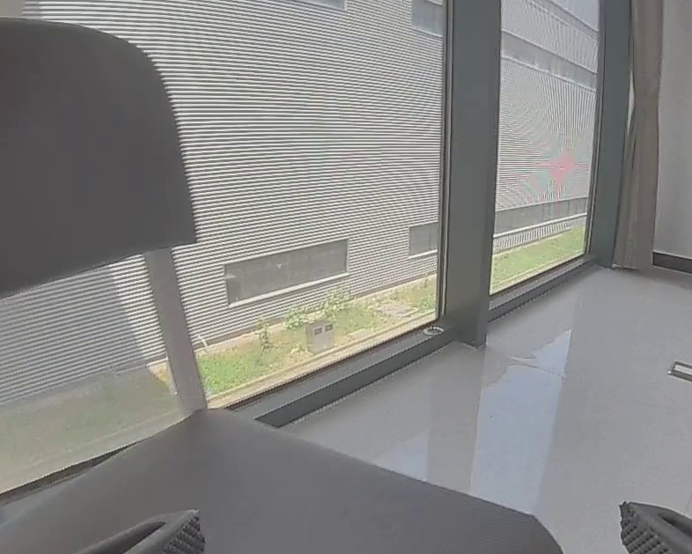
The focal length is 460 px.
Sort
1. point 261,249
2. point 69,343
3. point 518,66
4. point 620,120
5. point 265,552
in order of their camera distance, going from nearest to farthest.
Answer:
point 265,552, point 69,343, point 261,249, point 518,66, point 620,120

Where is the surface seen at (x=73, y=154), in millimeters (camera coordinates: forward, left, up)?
(329, 216, 97)

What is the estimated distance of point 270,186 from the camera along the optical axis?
1074 mm

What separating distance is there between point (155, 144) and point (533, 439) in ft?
3.423

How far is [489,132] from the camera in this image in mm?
1341

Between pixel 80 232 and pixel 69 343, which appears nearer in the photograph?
pixel 80 232

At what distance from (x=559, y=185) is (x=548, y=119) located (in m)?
0.369

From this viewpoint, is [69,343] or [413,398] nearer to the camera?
[69,343]

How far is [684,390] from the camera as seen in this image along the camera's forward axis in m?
1.160

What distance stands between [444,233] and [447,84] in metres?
0.498

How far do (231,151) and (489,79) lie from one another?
82.0 cm

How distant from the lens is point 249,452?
0.385m

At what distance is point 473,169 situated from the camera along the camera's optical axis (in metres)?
1.402

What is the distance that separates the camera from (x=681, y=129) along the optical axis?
2.214 meters

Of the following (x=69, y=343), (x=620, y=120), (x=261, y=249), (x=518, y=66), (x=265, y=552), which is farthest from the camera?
(x=620, y=120)

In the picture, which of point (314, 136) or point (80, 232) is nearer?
point (80, 232)

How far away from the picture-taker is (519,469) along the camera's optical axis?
0.934m

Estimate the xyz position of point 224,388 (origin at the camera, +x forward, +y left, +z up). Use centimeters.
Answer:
(108.3, 29.8, -27.0)

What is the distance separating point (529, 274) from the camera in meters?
2.045

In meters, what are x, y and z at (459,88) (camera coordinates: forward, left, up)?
(1.369, -0.353, 0.607)

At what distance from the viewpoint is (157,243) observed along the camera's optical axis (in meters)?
0.408

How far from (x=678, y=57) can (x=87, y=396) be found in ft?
10.409

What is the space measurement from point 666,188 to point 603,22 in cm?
107.9
